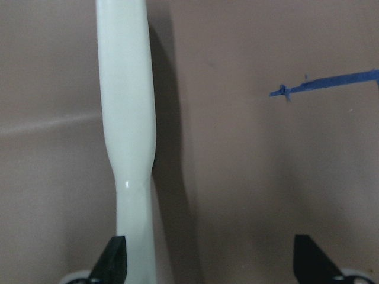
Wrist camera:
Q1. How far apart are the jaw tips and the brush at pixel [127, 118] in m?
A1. approx 0.103 m

